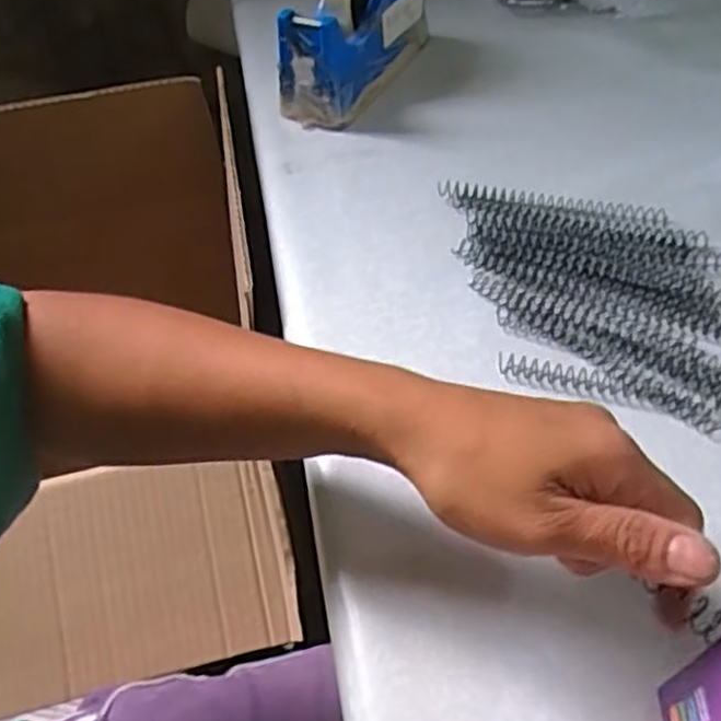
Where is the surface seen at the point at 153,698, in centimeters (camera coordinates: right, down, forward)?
(-12.1, 19.4, 48.3)

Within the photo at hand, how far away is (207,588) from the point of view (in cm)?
54.4

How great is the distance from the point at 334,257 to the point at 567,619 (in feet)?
0.81

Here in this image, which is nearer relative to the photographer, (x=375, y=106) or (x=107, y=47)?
(x=375, y=106)

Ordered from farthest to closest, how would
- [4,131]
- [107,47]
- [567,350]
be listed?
[107,47]
[4,131]
[567,350]

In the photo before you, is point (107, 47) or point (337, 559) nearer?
point (337, 559)

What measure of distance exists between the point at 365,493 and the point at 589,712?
130mm

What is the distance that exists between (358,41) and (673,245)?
28.1cm

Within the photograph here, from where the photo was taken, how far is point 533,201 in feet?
1.64

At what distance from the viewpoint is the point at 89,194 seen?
678mm

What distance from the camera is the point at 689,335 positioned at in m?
0.43

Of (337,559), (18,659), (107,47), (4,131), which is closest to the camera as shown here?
(337,559)

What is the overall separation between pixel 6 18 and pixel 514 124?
28.98 inches

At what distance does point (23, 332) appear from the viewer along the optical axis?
0.33 metres

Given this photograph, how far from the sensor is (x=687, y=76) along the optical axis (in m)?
0.58

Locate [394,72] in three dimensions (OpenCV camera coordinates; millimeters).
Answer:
(28, -242, 605)

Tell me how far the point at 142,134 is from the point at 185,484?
0.993 feet

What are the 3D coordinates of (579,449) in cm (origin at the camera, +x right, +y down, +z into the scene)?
(7.8, 3.0, 27.6)

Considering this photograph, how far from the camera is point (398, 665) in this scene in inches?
13.24

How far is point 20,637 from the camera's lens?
20.93 inches

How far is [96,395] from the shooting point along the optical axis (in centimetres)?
33.1

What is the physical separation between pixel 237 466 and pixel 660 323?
29.7cm

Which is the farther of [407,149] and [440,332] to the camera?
[407,149]
